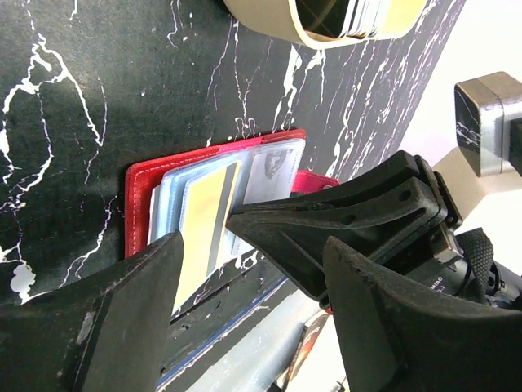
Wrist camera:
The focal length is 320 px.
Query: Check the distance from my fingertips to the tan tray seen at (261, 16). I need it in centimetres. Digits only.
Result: 9.4
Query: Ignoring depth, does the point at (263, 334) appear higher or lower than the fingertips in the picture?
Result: lower
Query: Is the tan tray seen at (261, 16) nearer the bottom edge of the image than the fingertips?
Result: no
